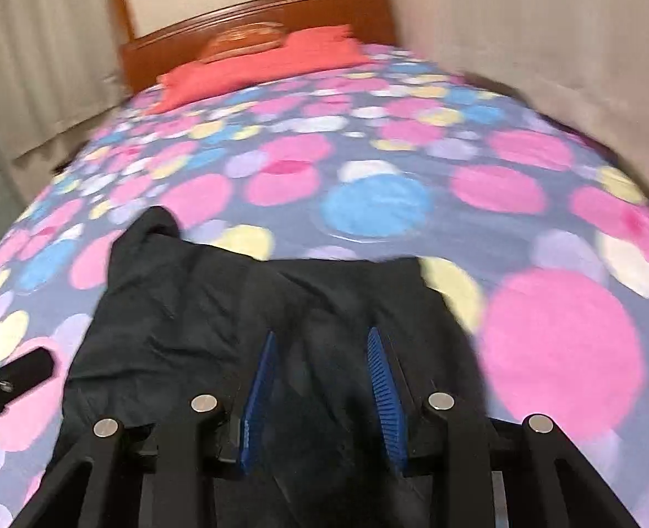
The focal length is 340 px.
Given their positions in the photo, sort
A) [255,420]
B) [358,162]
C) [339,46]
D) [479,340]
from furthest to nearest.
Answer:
[339,46] → [358,162] → [479,340] → [255,420]

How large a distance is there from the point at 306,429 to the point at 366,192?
1.117 ft

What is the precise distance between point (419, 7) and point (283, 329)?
138.9 centimetres

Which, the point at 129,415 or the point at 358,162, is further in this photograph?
the point at 358,162

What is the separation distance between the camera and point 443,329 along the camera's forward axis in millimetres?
236

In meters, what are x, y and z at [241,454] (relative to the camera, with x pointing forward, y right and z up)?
(0.063, -0.018, -0.041)

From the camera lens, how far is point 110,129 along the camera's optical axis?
1205 millimetres

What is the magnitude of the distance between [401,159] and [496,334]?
1.105ft

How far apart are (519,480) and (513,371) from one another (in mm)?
209

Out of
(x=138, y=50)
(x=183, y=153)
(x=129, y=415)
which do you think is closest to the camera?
(x=129, y=415)

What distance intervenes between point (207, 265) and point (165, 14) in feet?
6.111

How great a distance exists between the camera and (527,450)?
0.186 feet

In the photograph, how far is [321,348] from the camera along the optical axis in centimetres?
22.9

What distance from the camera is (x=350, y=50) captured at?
117.5cm

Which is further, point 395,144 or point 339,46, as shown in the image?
point 339,46

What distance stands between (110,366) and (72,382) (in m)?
0.037

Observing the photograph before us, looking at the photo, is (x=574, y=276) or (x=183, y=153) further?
(x=183, y=153)

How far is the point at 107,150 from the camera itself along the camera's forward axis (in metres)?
0.968

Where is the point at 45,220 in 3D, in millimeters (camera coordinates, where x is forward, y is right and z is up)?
(649, -716, 107)

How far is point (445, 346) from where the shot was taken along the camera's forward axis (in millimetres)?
224

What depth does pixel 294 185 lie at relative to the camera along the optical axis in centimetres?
49.9

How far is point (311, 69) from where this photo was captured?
1137 millimetres

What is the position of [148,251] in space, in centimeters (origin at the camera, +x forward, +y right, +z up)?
(28.5, -16.3, 1.1)
